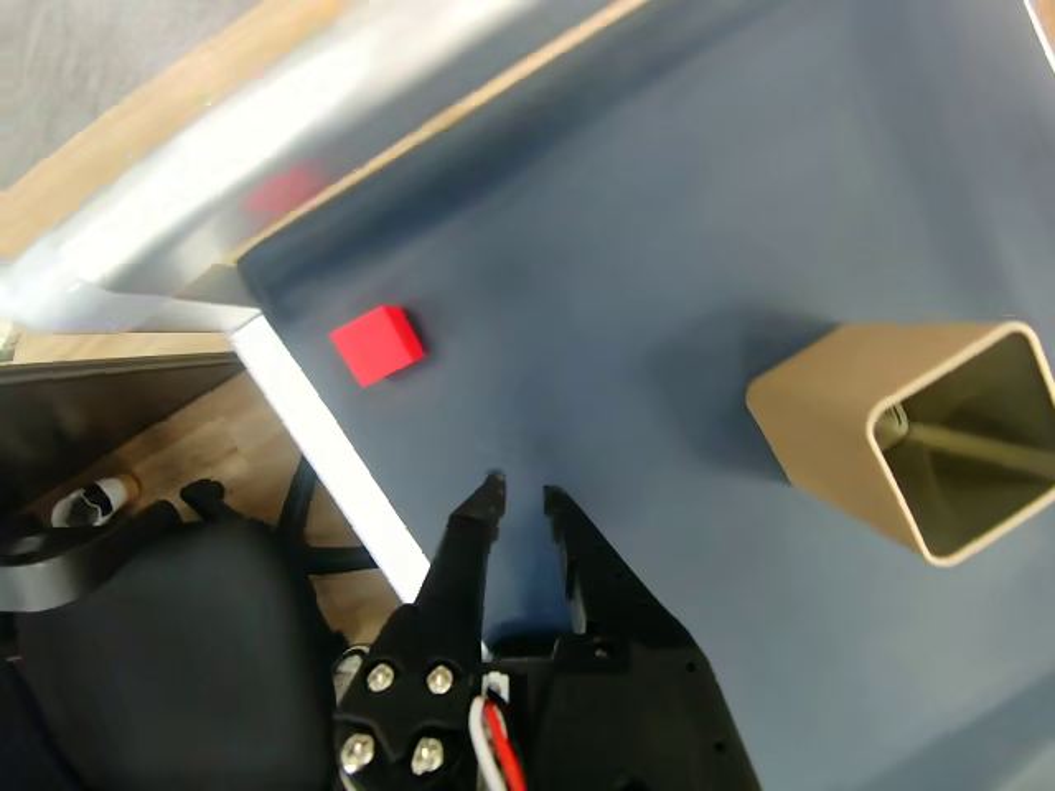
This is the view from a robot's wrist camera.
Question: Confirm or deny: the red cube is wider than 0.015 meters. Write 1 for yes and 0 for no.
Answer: 1

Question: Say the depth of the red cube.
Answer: The depth is 0.191 meters.

